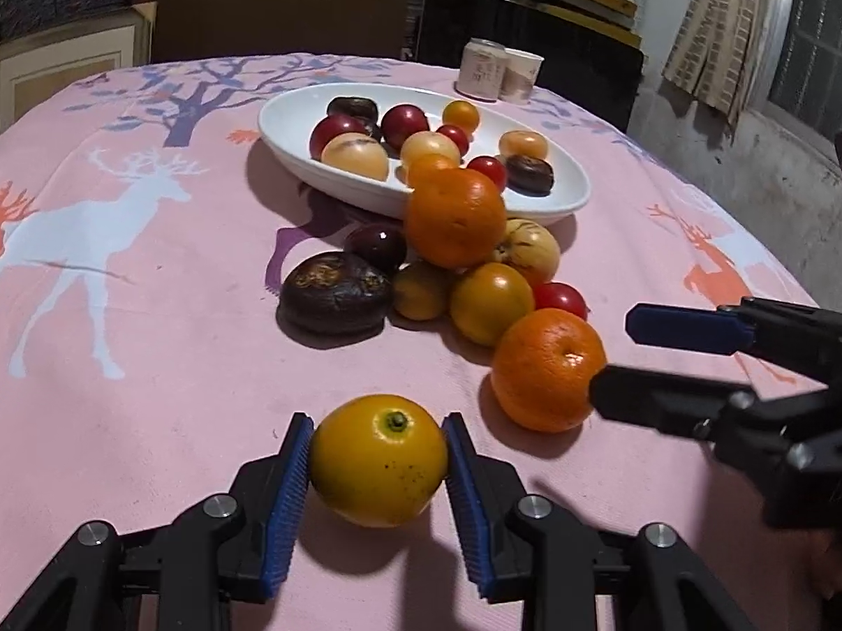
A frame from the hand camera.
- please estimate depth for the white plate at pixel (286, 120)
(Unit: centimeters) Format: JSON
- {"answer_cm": 31.0}
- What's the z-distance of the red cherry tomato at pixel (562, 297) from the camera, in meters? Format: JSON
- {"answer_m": 0.191}
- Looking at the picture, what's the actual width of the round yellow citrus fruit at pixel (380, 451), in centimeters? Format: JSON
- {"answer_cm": 3.3}
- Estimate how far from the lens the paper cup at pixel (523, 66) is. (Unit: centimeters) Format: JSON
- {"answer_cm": 53.8}
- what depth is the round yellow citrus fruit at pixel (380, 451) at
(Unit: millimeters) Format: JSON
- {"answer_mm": 96}
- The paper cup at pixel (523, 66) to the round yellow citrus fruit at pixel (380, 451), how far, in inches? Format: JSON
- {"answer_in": 25.3}
